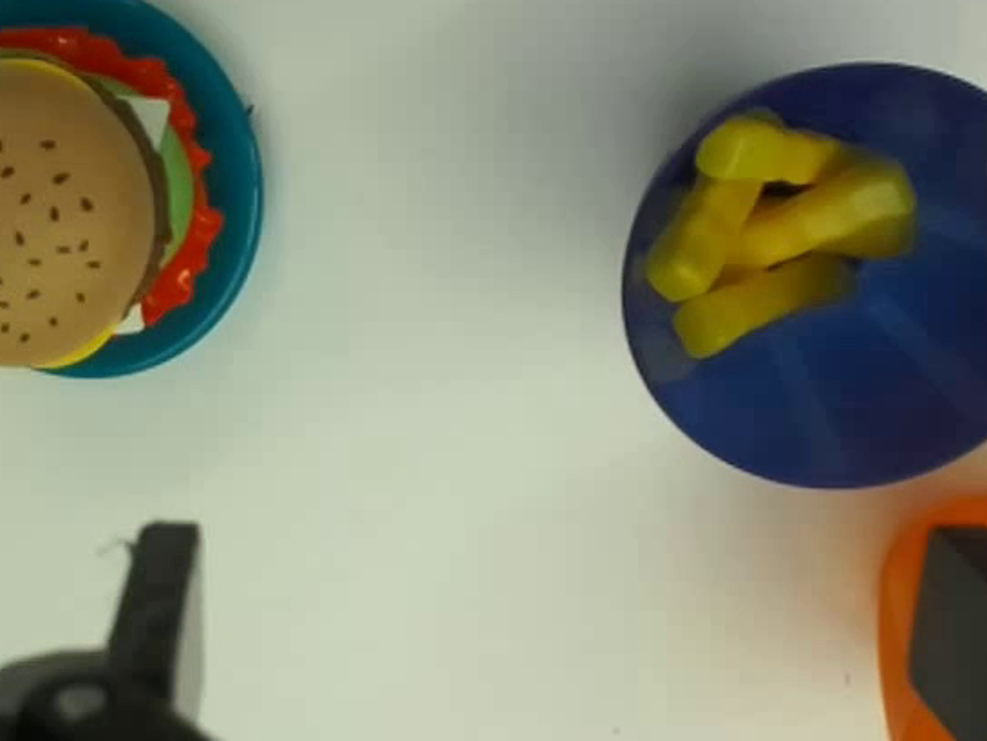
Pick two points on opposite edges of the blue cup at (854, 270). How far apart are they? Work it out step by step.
Actual size: about 8.4 cm
Opposite edges: (854, 64), (854, 488)
Apparent size = 488 - 64 = 424 px
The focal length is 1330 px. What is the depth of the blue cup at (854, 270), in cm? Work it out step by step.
Depth = focal length * actual size / apparent size = 1330 * 8.4 / 424 = 26.3 cm
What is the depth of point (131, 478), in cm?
36.5
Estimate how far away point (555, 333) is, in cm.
33.0
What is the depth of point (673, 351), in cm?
27.2
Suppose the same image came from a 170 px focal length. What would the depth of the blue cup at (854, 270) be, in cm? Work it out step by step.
Depth = focal length * actual size / apparent size = 170 * 8.4 / 424 = 3.4 cm
